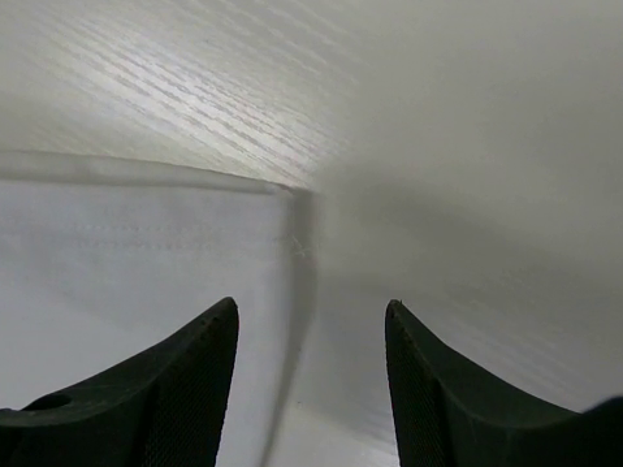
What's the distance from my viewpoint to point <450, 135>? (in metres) Depth: 0.17 metres.
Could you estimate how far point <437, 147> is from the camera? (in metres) It's 0.17 metres away.
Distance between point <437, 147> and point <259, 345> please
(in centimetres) Approximately 10 centimetres.
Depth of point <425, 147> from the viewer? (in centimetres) Estimated at 17 centimetres.
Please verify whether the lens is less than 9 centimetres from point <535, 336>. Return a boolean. False
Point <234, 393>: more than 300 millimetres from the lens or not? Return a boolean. False
